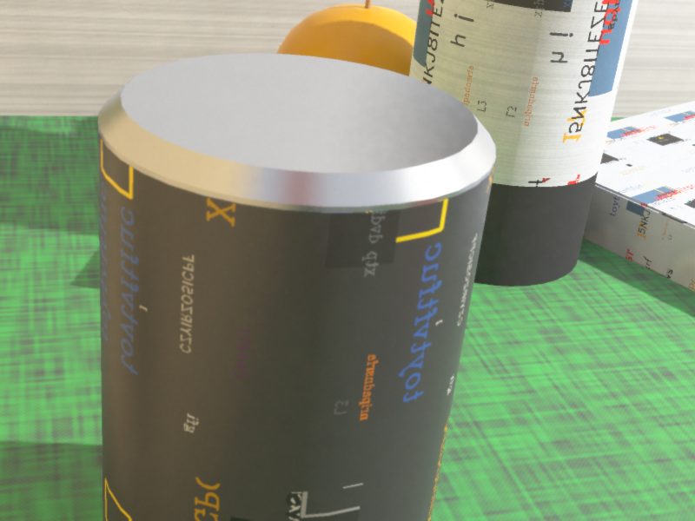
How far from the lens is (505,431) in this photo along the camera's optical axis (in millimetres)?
288

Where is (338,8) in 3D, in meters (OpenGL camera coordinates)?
(-0.004, 0.107, -0.424)

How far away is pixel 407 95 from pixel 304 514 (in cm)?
8.3

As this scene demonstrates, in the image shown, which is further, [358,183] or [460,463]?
[460,463]

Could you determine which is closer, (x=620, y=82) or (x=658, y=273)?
(x=658, y=273)

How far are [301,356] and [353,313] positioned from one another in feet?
0.038

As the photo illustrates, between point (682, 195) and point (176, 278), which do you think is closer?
point (176, 278)

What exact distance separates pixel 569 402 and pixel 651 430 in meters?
0.025

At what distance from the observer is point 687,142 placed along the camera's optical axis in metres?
0.461

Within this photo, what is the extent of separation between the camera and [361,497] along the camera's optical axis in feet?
0.615

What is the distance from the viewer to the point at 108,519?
0.210 meters

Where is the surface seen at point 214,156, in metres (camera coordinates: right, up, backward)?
(-0.021, 0.016, -0.159)

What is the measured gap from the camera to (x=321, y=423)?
175 mm

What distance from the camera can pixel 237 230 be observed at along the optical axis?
158 mm

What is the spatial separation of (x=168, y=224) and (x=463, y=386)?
0.164 m

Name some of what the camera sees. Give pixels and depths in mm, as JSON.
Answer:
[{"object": "can", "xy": [282, 287], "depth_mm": 162}]

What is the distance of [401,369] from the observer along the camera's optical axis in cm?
17.8

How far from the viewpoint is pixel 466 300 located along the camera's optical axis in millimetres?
190
